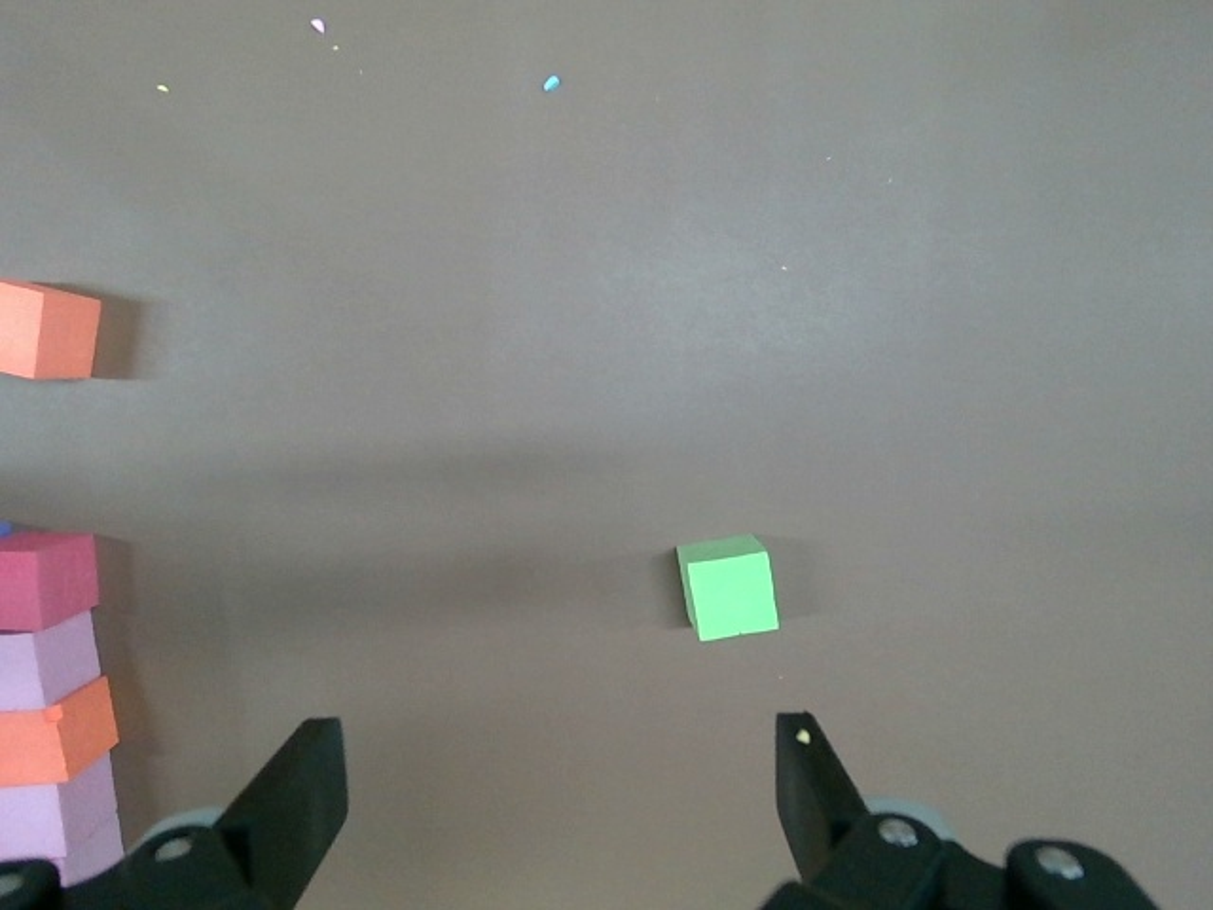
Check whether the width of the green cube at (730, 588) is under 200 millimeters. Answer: Yes
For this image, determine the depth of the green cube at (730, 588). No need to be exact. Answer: 531 millimeters
